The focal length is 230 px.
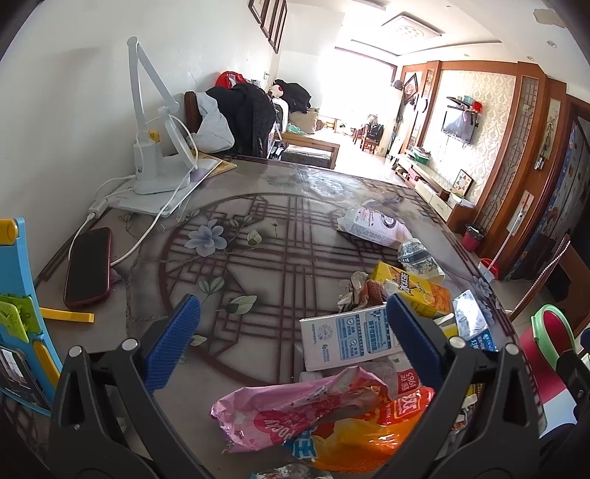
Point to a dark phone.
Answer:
[88, 266]

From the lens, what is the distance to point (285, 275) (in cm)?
31.8

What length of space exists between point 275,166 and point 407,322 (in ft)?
2.087

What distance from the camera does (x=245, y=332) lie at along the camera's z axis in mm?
233

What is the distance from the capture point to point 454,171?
259.3 centimetres

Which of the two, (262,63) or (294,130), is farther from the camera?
(294,130)

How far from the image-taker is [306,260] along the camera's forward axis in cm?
35.0

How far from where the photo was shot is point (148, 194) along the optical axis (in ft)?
1.370

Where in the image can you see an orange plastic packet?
(368,438)

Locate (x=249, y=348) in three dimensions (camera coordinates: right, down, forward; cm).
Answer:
(-4.8, 12.5, 21.8)

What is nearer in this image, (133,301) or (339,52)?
(133,301)

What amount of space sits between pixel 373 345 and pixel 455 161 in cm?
347.2

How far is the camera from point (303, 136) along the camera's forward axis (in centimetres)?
198.9

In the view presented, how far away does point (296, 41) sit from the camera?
2.531 meters

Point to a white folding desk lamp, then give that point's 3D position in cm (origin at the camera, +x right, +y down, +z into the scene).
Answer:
[155, 147], at (-30.1, -18.3, 40.6)

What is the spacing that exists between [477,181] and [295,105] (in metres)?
2.710

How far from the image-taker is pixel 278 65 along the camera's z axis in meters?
2.806

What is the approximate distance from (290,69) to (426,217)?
3424mm

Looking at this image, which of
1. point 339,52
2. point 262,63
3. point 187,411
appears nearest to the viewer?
point 187,411

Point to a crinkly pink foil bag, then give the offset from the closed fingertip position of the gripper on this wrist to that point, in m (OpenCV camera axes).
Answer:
(295, 408), offset (0.002, 0.107, 0.010)

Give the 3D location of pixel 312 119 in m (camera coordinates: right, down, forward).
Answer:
(0.287, -1.698, 3.147)
